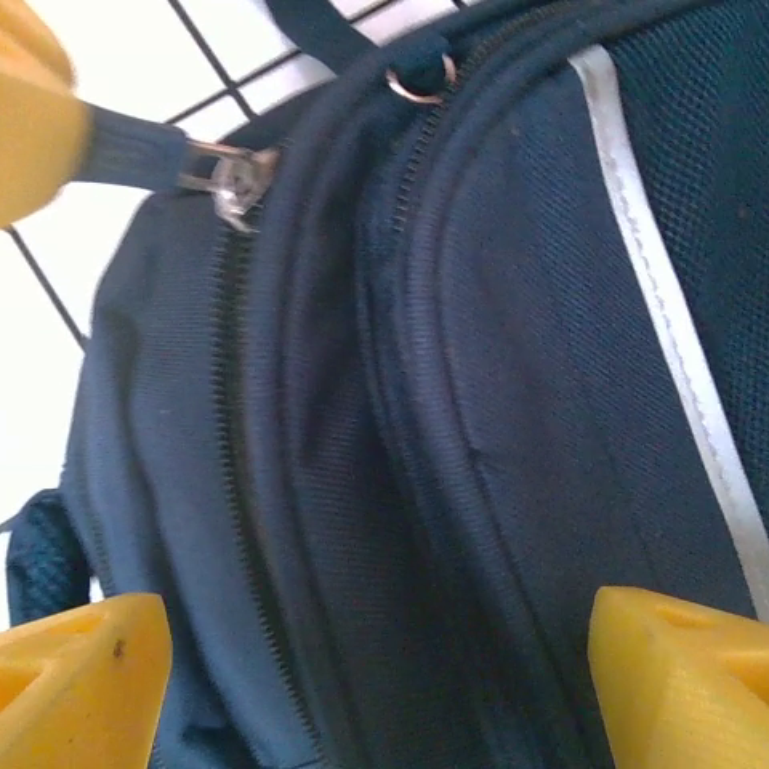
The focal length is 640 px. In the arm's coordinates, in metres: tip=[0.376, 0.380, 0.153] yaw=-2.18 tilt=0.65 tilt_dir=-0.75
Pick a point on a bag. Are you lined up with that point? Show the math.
Bag: at (394, 481)
Where the gripper would land if lowered straight down: (373, 616)
Gap right in the image ≈ 0.004 m
Gap up in the image ≈ 0.021 m
Image right, in the arm's axes = (cos(yaw), sin(yaw)) = (cos(-2.18), sin(-2.18)) = (-0.572, -0.820)
Image up, in the arm's axes = (-sin(yaw), cos(yaw)) = (0.820, -0.572)
Move = gap right * image right + gap up * image up = 0.004 * (-0.572, -0.820) + 0.021 * (0.820, -0.572) = (0.015, -0.015) m
Target = tip + move = (0.376, 0.380) + (0.015, -0.015) = (0.391, 0.365) m
Length of the move = sqrt(0.015^2 + (-0.015)^2) = 0.021 m
Lined up (within 0.02 m)? 0.021 >= 0.02, so no
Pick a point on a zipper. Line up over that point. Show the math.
Zipper: at (239, 239)
Where the gripper would land if lowered straight down: (373, 616)
Gap right in the image ≈ -0.022 m
Gap up in the image ≈ 0.059 m
Image right, in the arm's axes = (cos(yaw), sin(yaw)) = (cos(-2.18), sin(-2.18)) = (-0.572, -0.820)
Image up, in the arm's axes = (-sin(yaw), cos(yaw)) = (0.820, -0.572)
Move = gap right * image right + gap up * image up = -0.022 * (-0.572, -0.820) + 0.059 * (0.820, -0.572) = (0.061, -0.016) m
Target = tip + move = (0.376, 0.380) + (0.061, -0.016) = (0.437, 0.364) m
Length of the move = sqrt(0.061^2 + (-0.016)^2) = 0.063 m
Already lined up (within 0.02 m)? 0.063 >= 0.02, so no
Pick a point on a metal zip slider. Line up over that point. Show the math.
Metal zip slider: at (239, 180)
Where the gripper would land if lowered straight down: (373, 616)
Gap right in the image ≈ -0.021 m
Gap up in the image ≈ 0.067 m
Image right, in the arm's axes = (cos(yaw), sin(yaw)) = (cos(-2.18), sin(-2.18)) = (-0.572, -0.820)
Image up, in the arm's axes = (-sin(yaw), cos(yaw)) = (0.820, -0.572)
Move = gap right * image right + gap up * image up = -0.021 * (-0.572, -0.820) + 0.067 * (0.820, -0.572) = (0.067, -0.021) m
Target = tip + move = (0.376, 0.380) + (0.067, -0.021) = (0.443, 0.359) m
Length of the move = sqrt(0.067^2 + (-0.021)^2) = 0.070 m
Already lined up (within 0.02 m)? 0.070 >= 0.02, so no
